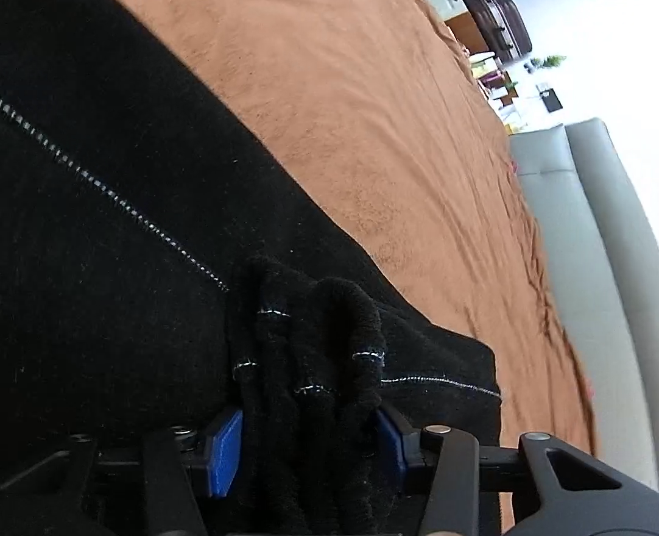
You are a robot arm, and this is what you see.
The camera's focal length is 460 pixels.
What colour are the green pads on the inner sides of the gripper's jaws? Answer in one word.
Blue
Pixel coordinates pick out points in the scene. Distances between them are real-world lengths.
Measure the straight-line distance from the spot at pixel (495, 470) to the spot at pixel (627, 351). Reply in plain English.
Approximately 137.9 centimeters.
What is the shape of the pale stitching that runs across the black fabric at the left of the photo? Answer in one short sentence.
It forms a thin, nearly straight dashed line.
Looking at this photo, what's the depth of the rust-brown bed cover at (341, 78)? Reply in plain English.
33.0 centimeters or so.
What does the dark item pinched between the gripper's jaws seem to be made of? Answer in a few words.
Soft, fuzzy fabric
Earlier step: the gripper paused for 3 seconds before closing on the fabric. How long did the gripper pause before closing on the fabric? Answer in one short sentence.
It paused for 3 seconds.
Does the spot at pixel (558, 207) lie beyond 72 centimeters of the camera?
Yes.
